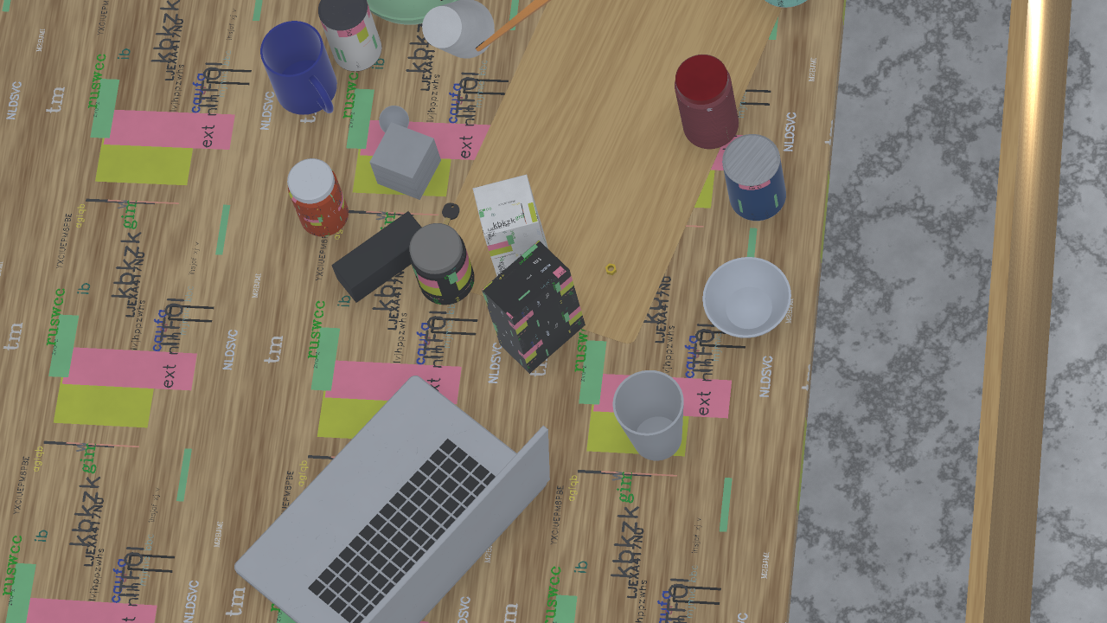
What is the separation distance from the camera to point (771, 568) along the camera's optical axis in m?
5.201

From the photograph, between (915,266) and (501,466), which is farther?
(915,266)

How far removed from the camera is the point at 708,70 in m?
5.351

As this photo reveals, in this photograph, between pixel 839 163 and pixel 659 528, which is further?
pixel 839 163

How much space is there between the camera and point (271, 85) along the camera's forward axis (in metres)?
5.584

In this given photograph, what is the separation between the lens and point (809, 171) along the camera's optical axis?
5.427 metres

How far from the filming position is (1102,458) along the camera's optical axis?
5.910 metres

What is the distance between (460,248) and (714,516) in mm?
473

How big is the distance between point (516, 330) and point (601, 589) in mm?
342

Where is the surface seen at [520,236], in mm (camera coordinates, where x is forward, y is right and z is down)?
(5258, -42, -94)

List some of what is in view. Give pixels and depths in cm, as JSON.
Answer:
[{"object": "can", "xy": [754, 176], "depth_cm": 531.1}, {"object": "jar", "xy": [441, 264], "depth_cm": 531.8}]

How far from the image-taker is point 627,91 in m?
5.511

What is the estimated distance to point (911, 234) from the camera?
6.095 metres

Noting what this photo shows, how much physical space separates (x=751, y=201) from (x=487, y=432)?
0.450m

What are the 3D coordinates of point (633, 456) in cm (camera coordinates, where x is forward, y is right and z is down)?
(528.9, 10.1, 18.3)

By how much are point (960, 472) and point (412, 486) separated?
0.986 metres

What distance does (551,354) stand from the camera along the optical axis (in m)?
5.361

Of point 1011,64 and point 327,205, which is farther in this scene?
point 327,205
